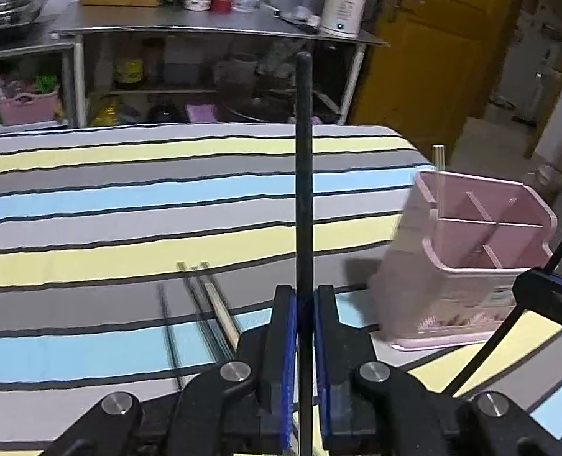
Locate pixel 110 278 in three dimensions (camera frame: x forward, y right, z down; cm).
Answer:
(34.2, -16.4, 5.1)

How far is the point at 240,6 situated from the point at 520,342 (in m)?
1.50

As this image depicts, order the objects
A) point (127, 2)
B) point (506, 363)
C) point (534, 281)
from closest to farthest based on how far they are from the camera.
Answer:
point (534, 281), point (506, 363), point (127, 2)

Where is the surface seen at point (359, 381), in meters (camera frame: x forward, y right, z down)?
(0.078, 0.017, 0.034)

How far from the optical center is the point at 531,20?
2646 mm

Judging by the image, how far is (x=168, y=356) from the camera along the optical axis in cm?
29.6

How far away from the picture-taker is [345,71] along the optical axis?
1451mm

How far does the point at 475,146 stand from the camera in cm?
252.5

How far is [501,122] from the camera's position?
3112 millimetres

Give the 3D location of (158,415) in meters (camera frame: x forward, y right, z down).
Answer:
(0.070, -0.026, 0.039)

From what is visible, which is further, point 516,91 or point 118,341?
point 516,91

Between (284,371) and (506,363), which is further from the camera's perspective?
(506,363)

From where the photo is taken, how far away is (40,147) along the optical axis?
0.47 meters

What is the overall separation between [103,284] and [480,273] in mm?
332

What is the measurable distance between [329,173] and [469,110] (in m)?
1.79

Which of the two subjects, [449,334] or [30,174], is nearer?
[449,334]

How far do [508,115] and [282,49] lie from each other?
9.156 ft

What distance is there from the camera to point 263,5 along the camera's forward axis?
141.3 cm

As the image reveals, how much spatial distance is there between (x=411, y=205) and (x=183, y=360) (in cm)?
23.3

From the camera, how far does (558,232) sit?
1.00m

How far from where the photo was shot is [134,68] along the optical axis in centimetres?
131.6

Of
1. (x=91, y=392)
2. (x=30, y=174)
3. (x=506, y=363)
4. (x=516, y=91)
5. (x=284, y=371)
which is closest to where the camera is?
(x=284, y=371)

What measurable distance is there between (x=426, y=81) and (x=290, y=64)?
26.30 inches
